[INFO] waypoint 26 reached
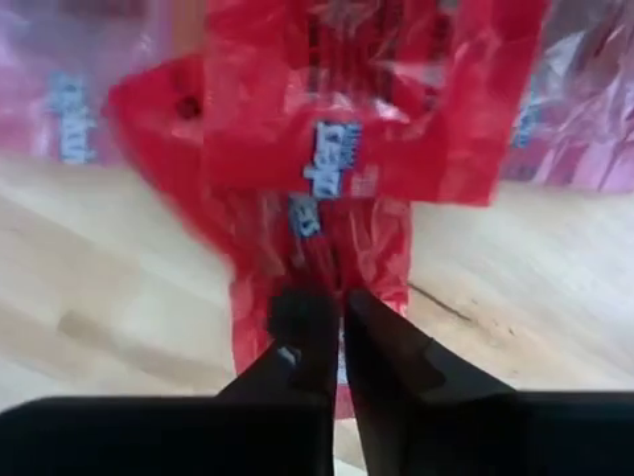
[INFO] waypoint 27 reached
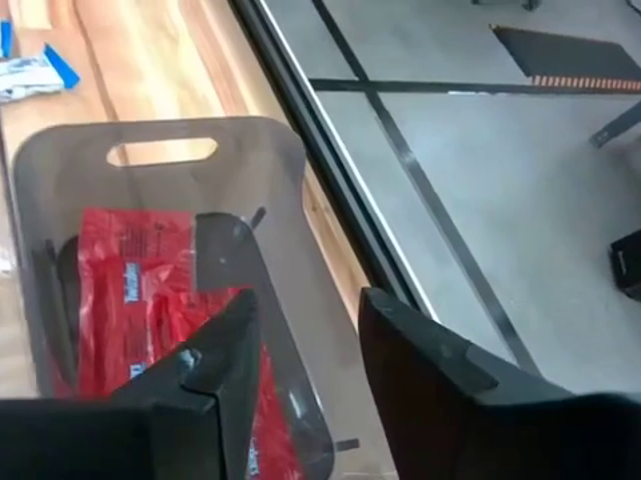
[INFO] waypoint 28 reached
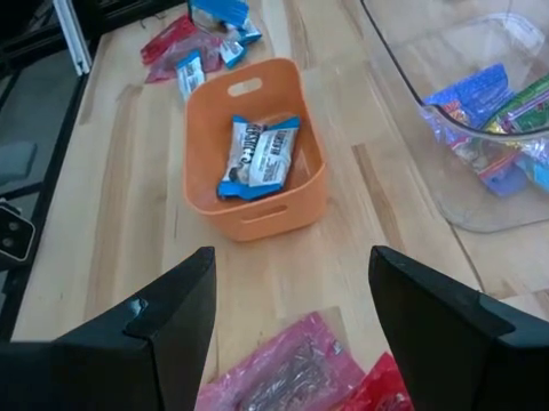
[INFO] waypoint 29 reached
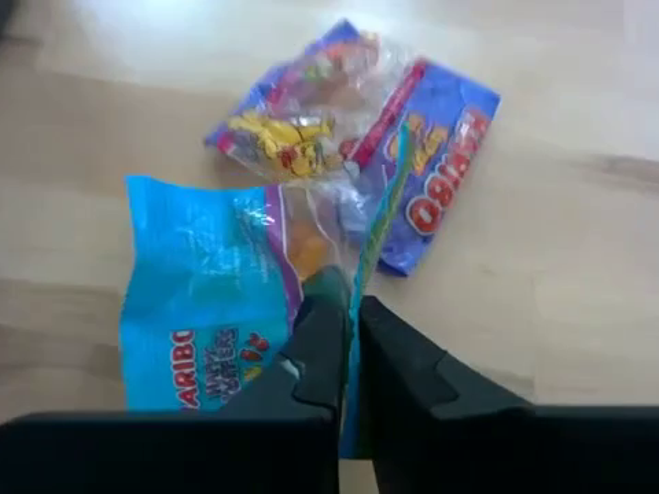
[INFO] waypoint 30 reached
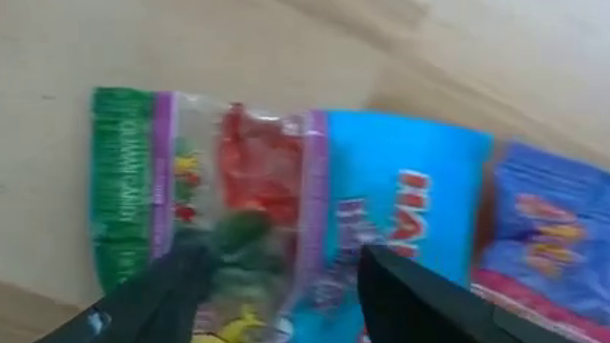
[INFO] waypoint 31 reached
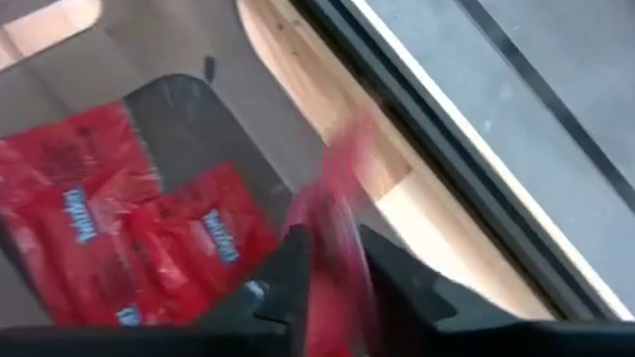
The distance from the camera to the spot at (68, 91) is nineteen centimetres.
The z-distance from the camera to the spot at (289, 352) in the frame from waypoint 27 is twenty-six centimetres.
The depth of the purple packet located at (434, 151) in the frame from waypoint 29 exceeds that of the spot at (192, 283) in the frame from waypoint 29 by two centimetres.
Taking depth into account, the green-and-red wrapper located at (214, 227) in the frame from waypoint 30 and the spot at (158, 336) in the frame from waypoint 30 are four centimetres apart.
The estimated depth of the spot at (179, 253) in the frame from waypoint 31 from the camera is seventeen centimetres.
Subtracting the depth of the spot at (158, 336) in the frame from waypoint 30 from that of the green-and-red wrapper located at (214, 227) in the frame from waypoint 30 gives four centimetres.
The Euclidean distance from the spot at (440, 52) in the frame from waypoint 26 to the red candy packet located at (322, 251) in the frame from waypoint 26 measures five centimetres.
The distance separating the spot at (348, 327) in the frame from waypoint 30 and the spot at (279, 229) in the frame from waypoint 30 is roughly three centimetres.
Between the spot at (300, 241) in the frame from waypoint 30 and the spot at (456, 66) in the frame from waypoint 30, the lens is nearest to the spot at (300, 241) in the frame from waypoint 30.
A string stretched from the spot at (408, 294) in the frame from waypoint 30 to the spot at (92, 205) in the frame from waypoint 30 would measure seven centimetres.
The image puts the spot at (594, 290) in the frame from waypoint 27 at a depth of one hundred eighty-seven centimetres.
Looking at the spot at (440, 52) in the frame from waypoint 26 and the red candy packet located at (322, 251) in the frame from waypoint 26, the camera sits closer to the spot at (440, 52) in the frame from waypoint 26.
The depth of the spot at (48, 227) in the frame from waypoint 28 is thirty-seven centimetres.
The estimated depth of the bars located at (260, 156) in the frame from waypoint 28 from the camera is thirty-two centimetres.
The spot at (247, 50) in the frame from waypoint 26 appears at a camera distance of eight centimetres.
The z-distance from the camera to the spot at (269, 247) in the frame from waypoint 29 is twelve centimetres.
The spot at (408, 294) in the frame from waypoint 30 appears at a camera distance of eight centimetres.
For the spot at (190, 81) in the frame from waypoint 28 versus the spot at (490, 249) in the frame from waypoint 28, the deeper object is the spot at (190, 81) in the frame from waypoint 28.
